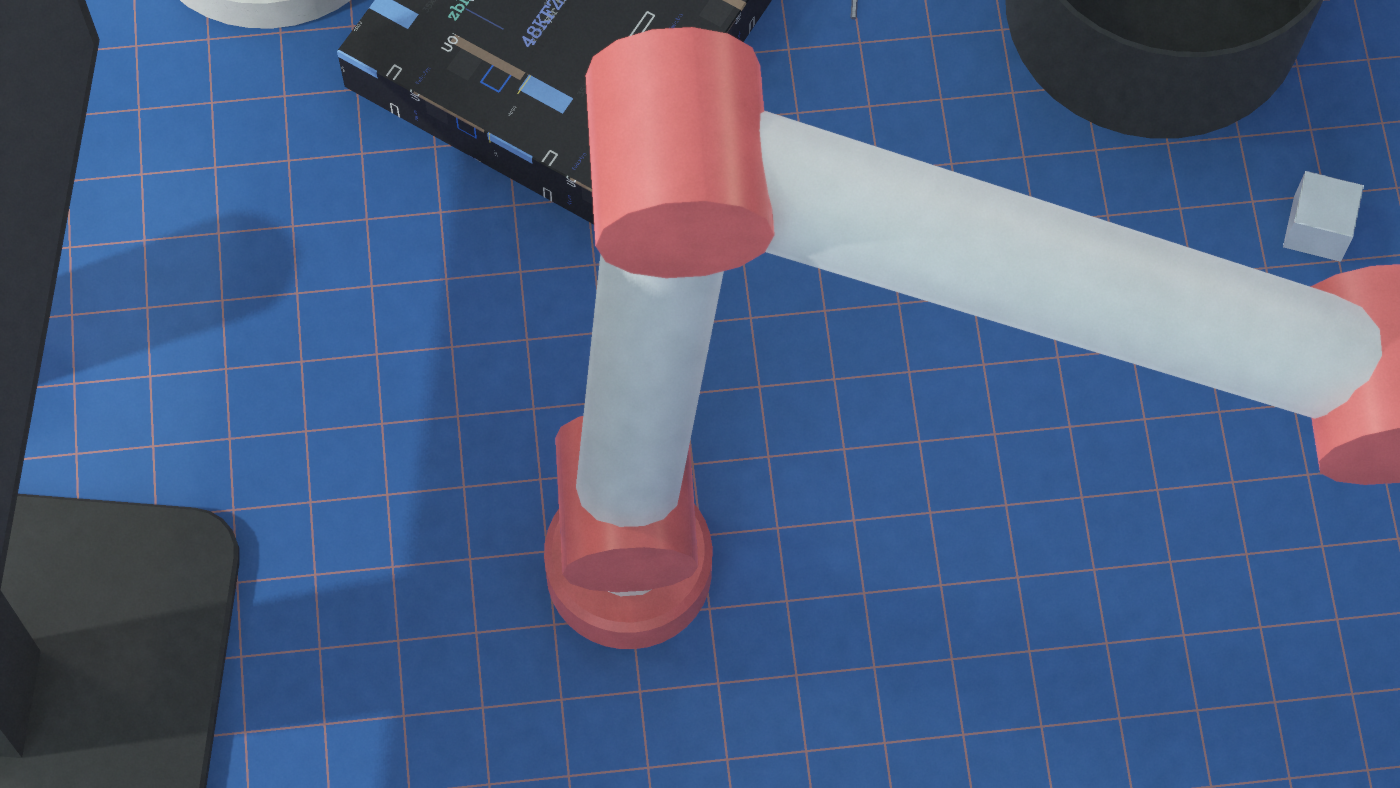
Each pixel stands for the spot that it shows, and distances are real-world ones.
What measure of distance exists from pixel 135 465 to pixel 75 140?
18.8cm

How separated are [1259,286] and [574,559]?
37.7 centimetres

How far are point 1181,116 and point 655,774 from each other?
450mm

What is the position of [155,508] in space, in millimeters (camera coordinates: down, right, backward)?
(58, -276, -1488)

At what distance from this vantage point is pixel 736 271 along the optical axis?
155.3cm

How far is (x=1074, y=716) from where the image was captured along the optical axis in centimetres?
146.1

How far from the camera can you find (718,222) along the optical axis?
1038 mm

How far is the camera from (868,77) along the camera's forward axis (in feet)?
5.243

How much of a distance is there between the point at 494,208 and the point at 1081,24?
32.4 centimetres

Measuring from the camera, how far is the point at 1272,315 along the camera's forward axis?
1129 mm

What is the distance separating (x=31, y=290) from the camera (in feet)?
4.414

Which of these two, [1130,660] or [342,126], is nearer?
[1130,660]

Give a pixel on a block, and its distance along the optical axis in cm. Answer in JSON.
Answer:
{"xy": [1323, 216], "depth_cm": 153.4}

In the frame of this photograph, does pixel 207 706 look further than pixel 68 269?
No

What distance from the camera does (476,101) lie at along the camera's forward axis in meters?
1.543

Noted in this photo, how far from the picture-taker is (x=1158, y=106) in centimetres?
155.0

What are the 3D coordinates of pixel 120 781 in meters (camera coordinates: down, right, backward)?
(0.189, -0.283, -1.434)
